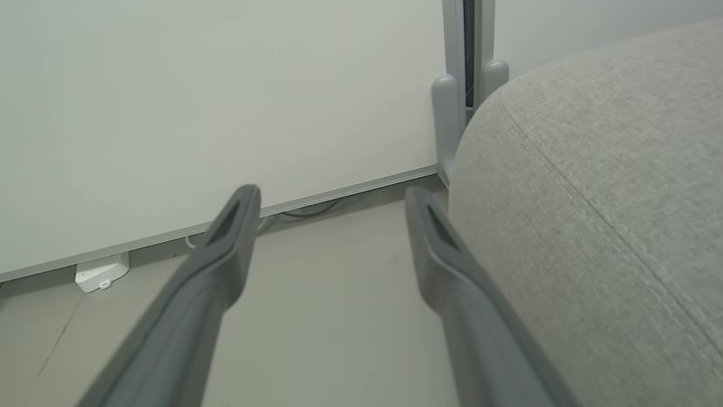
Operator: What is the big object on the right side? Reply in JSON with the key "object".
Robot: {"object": "rounded upholstered furniture in light grey fabric"}
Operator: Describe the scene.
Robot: Two grey gripper fingers reach forward over a plain, light grey floor. A large white panel stands ahead, with cables and a small white device on the floor by its lower edge. On the right is a rounded piece of furniture covered in light grey fabric with a visible seam.
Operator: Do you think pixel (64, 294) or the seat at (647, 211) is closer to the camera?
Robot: seat at (647, 211)
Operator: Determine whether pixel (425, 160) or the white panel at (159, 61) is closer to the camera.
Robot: white panel at (159, 61)
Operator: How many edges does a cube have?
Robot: Twelve edges
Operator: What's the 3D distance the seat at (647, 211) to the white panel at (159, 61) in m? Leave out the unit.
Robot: 0.551
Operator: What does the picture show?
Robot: A gripper's two grey fingers are open above a grey floor, between a white panel and a rounded, fabric-covered piece of furniture.
